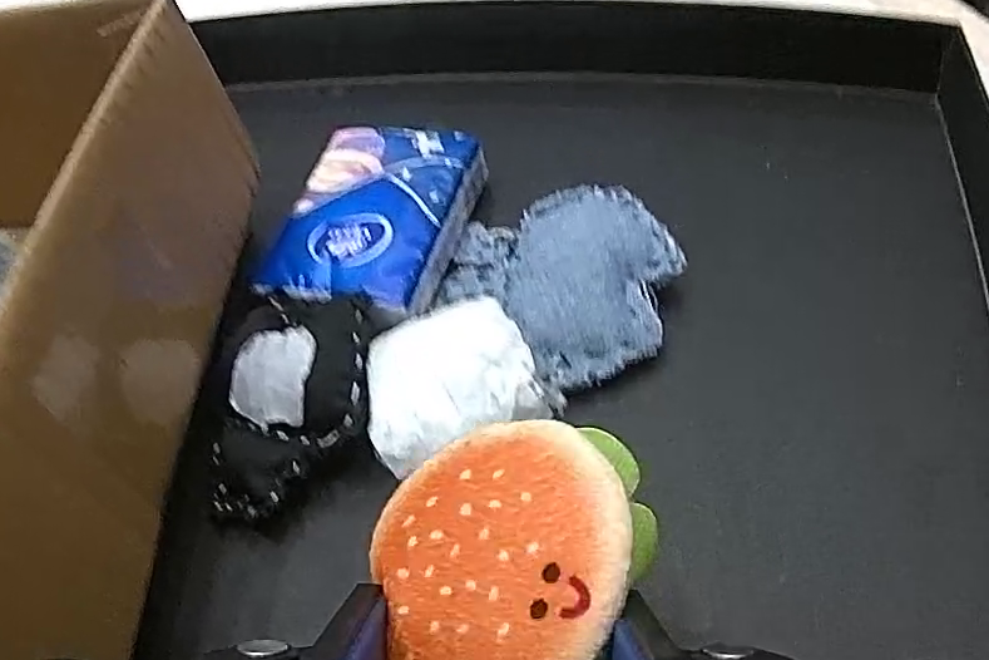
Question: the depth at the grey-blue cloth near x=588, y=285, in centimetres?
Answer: 23.7

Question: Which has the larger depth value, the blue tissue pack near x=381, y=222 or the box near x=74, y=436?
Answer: blue tissue pack

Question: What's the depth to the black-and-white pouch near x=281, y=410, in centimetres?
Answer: 22.7

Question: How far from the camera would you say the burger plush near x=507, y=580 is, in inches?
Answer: 4.9

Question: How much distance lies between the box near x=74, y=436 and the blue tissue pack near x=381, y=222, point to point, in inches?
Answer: 4.1

